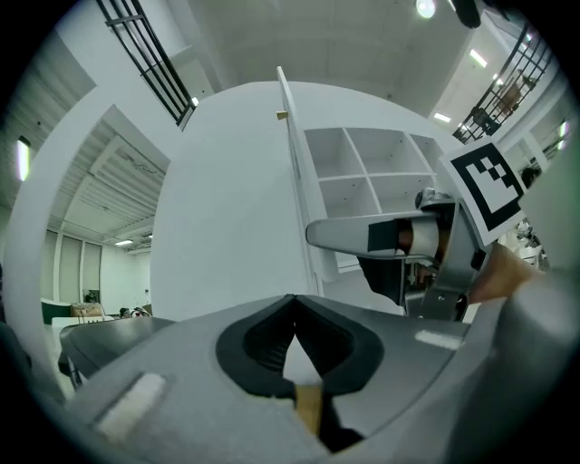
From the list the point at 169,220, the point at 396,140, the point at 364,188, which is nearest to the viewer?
the point at 364,188

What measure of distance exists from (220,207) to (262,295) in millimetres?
564

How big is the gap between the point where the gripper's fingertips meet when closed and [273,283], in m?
0.584

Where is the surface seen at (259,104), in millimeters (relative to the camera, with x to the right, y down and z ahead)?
(-315, -1245, 1059)

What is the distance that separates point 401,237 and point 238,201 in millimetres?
814

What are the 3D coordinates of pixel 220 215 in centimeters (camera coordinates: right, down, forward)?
(-42.4, -8.7, 76.4)

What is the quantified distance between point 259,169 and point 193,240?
610 millimetres

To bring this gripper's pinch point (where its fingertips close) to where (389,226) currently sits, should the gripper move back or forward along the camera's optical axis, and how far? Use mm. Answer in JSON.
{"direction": "back", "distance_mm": 24}

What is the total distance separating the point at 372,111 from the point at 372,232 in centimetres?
153.1

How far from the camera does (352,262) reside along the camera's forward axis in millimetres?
395

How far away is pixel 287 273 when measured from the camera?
65.3cm

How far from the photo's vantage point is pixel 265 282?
0.649 meters

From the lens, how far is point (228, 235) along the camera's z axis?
0.728m

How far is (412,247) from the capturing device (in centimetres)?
8.0

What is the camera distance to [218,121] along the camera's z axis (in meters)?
1.046

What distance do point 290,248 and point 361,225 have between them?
1.947ft

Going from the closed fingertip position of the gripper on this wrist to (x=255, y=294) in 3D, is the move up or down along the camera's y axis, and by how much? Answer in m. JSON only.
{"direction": "down", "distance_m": 0.275}

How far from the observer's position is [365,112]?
915 mm

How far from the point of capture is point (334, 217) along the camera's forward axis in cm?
67.6

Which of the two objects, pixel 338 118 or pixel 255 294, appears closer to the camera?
pixel 255 294

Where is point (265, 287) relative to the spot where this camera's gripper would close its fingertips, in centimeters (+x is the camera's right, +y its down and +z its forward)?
(-13.4, 23.6, 53.3)

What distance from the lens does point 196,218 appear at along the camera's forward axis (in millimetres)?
776

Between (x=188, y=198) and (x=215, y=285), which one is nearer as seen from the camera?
(x=215, y=285)

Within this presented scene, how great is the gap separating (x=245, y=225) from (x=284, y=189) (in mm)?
299

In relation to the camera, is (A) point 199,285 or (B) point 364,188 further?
(A) point 199,285

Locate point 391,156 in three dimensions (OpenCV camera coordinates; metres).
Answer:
(0.664, -0.486, 0.719)

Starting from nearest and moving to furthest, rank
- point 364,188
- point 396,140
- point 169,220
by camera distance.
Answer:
point 364,188, point 396,140, point 169,220
